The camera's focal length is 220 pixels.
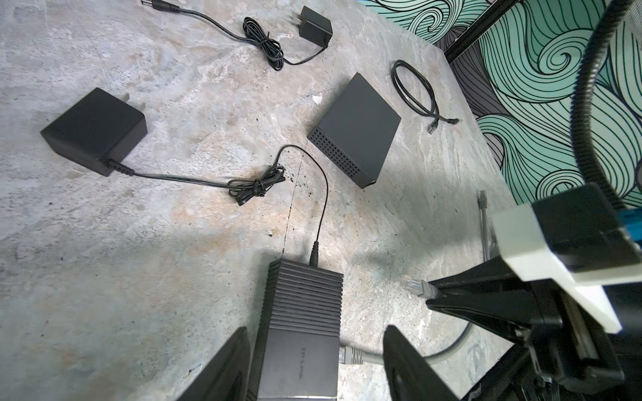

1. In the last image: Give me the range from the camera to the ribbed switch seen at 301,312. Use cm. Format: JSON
{"value_cm": 18.5}
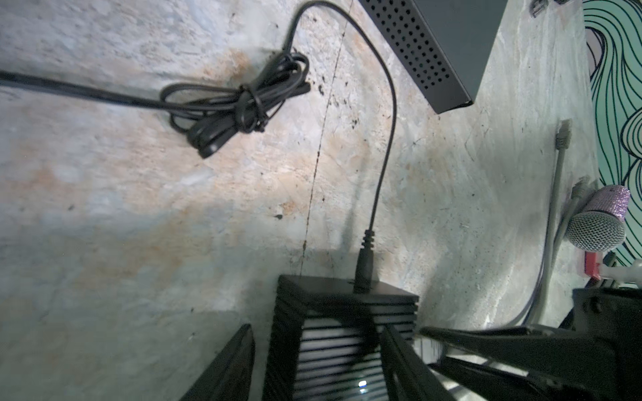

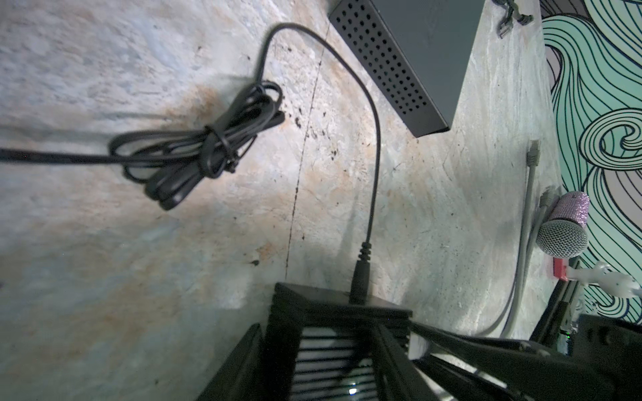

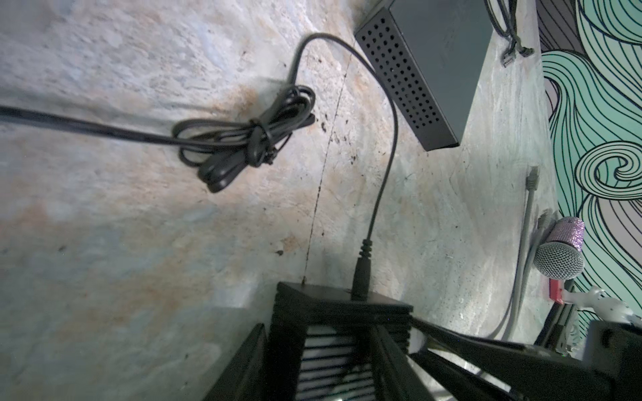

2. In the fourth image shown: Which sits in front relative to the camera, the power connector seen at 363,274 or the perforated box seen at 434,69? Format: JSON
{"value": "power connector"}
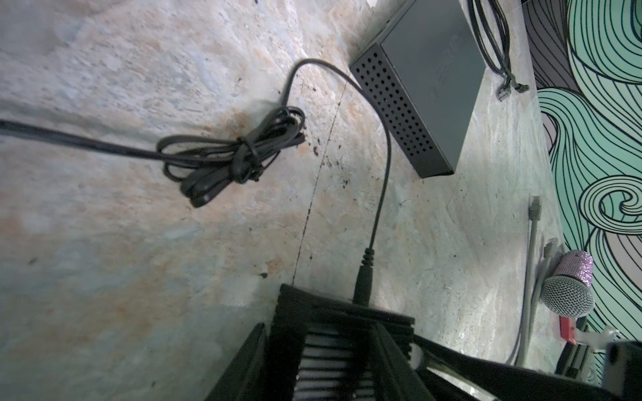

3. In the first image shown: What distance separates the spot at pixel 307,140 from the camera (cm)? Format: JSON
{"value_cm": 29.0}
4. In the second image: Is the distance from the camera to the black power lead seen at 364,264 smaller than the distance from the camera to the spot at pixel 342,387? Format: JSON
{"value": false}
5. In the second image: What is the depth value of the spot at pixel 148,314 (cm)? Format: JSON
{"value_cm": 8.0}
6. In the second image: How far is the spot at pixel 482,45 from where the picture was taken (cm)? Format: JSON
{"value_cm": 16.1}
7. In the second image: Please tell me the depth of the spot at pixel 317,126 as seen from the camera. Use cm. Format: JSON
{"value_cm": 11.8}
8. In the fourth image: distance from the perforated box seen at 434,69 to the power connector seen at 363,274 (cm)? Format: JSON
{"value_cm": 13.5}
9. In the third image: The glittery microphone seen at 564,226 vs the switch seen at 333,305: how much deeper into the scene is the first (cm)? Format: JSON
{"value_cm": 22.1}
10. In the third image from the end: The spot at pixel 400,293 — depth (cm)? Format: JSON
{"value_cm": 15.3}
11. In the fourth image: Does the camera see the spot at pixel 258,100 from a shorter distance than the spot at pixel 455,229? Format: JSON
{"value": true}
